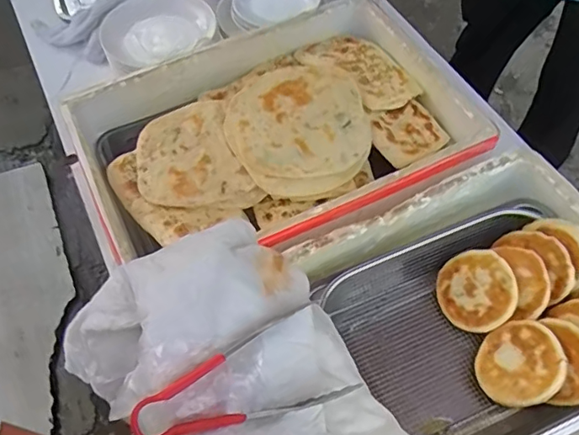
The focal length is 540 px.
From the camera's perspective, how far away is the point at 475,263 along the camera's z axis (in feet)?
2.467

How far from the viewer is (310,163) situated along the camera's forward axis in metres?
0.827

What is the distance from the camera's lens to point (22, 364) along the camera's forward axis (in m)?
1.437

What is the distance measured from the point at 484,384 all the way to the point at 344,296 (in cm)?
21.0

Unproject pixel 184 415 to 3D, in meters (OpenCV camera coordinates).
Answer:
(-0.102, 0.193, 0.521)

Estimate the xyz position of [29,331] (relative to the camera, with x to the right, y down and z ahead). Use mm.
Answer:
(-711, 310, 1445)

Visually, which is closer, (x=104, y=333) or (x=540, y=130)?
(x=104, y=333)

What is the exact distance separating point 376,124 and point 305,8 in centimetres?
29.4

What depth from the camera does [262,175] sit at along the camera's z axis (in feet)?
2.686

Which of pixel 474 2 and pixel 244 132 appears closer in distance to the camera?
pixel 244 132

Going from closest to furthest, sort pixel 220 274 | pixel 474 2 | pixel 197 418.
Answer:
pixel 197 418 < pixel 220 274 < pixel 474 2

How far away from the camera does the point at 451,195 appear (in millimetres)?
793

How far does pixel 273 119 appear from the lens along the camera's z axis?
33.90 inches

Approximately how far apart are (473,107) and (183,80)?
48.7cm

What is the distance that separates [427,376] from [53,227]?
52.83 inches

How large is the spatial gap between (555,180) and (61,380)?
1.255 metres

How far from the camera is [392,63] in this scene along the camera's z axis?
3.170 ft

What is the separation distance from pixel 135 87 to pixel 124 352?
1.630ft

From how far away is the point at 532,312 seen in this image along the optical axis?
726mm

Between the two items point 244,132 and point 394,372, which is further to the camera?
point 244,132

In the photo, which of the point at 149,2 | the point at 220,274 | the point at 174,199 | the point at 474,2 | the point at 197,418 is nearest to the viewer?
the point at 197,418

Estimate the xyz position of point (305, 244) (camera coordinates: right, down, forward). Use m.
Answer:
(0.021, 0.036, 0.724)

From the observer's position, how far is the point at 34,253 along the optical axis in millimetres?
1487
